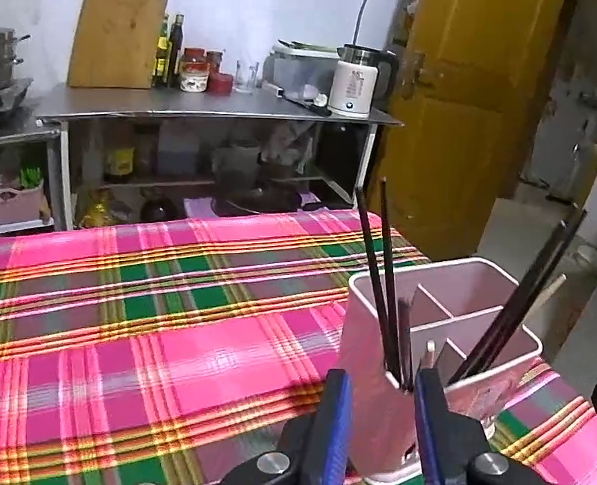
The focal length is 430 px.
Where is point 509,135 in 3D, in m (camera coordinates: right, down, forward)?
(1.021, -0.554, 1.875)

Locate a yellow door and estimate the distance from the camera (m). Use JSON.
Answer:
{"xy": [482, 50], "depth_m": 1.531}

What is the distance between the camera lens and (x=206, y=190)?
1.587 metres

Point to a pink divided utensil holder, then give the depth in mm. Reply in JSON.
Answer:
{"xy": [472, 396], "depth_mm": 273}

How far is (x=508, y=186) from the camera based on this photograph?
3199 millimetres

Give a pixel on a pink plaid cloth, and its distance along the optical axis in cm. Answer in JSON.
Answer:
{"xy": [81, 342], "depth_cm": 38.1}

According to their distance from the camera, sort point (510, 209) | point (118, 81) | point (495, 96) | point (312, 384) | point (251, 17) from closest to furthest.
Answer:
point (312, 384) → point (118, 81) → point (251, 17) → point (495, 96) → point (510, 209)

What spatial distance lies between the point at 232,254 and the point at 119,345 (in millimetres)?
220

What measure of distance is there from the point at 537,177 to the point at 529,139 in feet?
1.421

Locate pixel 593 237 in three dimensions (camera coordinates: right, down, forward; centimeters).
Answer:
(213.9, -7.1, 256.9)

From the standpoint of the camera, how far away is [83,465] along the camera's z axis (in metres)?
0.270

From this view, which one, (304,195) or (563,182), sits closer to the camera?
(304,195)

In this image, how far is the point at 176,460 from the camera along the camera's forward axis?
0.293 m

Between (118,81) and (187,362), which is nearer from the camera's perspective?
(187,362)

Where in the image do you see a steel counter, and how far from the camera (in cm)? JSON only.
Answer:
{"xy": [219, 109], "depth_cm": 121.5}

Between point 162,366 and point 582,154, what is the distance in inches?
164.68

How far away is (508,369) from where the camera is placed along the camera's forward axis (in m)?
0.278

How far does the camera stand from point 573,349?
1110mm

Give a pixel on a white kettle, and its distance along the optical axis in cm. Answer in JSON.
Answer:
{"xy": [354, 83], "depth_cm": 131.5}

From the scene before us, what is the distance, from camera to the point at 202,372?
14.81 inches

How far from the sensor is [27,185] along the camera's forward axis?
1047mm

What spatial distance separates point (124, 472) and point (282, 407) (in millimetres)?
151
